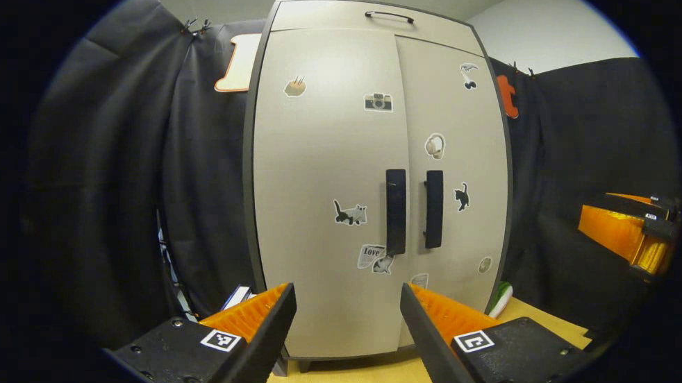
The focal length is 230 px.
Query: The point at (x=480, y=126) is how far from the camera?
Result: 36.1 cm.
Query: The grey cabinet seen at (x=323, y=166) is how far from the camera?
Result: 32.7 cm.
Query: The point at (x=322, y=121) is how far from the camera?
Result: 32.3 cm.
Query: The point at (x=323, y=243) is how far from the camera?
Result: 33.3 cm.
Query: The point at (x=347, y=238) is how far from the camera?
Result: 33.7 cm.
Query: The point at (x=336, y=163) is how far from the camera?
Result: 32.8 cm.
